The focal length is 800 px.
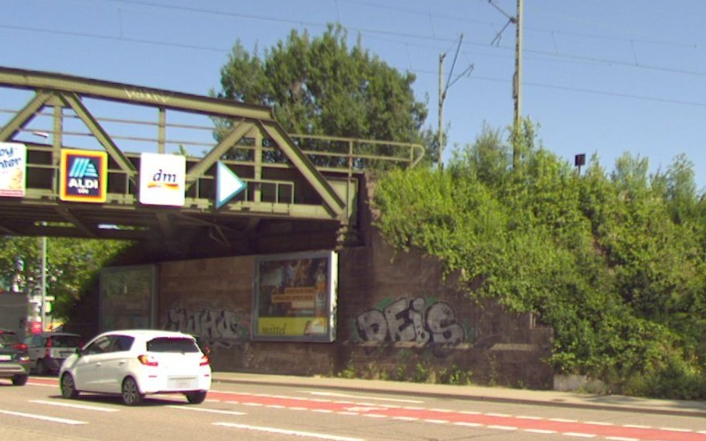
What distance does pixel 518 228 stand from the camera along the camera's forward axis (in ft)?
77.4

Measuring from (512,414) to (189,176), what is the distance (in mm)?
14342

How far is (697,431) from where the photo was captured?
1197cm

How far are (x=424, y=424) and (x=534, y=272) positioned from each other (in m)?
9.79

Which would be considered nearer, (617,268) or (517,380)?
(517,380)

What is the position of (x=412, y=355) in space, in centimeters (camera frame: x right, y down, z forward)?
(175, 381, 2317)

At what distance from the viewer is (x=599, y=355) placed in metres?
19.5

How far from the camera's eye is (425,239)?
23.1 meters

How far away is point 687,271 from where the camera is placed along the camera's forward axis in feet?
75.8

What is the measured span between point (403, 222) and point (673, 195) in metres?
10.2

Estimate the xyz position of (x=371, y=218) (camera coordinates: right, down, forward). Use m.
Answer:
(0.62, -0.06, 25.31)

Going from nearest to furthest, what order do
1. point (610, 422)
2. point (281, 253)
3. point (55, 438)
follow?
1. point (55, 438)
2. point (610, 422)
3. point (281, 253)

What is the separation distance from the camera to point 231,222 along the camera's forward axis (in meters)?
30.4

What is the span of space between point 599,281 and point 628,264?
1.63 m

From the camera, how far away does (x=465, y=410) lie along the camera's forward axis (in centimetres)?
1629

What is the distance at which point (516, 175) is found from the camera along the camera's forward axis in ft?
85.2

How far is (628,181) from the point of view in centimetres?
2649

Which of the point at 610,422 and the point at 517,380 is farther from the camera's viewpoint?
the point at 517,380

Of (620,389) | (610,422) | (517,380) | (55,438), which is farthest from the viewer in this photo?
(517,380)

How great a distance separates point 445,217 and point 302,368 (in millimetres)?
6984

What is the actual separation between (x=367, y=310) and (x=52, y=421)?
12.6 meters

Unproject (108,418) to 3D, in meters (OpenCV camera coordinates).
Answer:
(-4.06, 3.26, 13.91)

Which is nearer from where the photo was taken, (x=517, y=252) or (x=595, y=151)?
(x=517, y=252)
